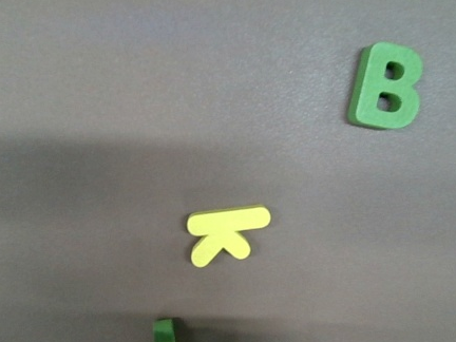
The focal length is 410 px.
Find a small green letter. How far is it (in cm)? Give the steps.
Position in the image: (384, 59)
Opposite edges: (379, 128), (398, 45)
Apparent size = √((398 − 379)² + (128 − 45)²) = 85 px
True size ≈ 3.2 cm
Distance from the camera = focal length × true size / apparent size = 410 × 3.2 / 85 = 15.4 cm
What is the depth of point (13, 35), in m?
0.154
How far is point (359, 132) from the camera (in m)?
0.168
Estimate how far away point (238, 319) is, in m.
0.181
